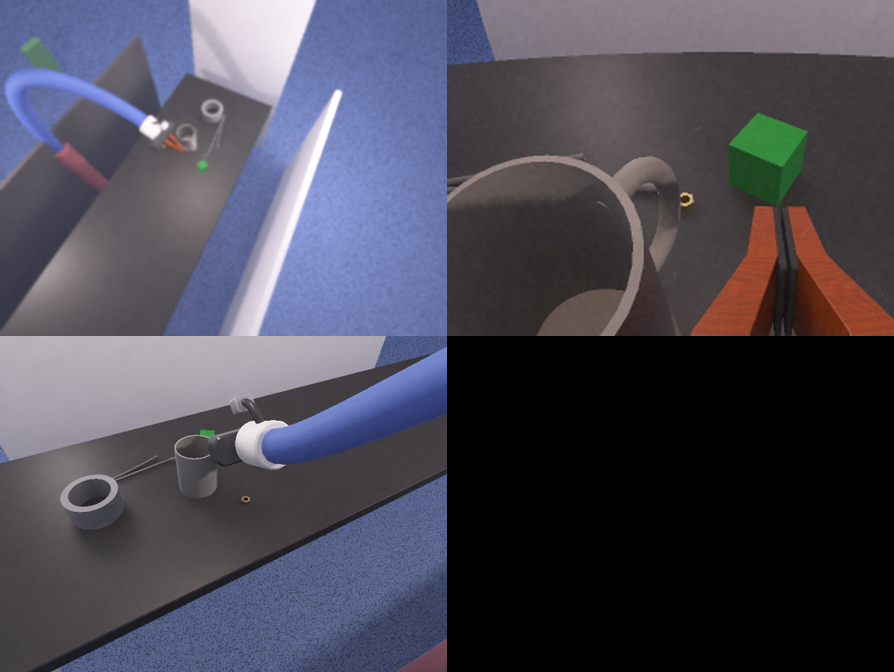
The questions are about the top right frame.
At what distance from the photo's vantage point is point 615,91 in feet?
1.09

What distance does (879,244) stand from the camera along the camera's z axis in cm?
19.6

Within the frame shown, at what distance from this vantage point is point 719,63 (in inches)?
13.65

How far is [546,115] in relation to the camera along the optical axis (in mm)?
319

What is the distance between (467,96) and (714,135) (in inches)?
10.28

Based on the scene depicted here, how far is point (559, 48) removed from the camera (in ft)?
2.16

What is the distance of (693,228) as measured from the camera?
224 millimetres

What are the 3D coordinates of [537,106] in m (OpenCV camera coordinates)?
(-0.120, -0.052, 0.330)

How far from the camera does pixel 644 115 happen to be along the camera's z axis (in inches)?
11.95

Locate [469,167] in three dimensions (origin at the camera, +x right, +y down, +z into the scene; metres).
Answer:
(-0.164, 0.003, 0.284)

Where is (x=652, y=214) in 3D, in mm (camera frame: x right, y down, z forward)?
(-12, 28, 235)

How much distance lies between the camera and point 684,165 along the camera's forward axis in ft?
0.85

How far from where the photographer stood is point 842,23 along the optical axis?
0.55 meters
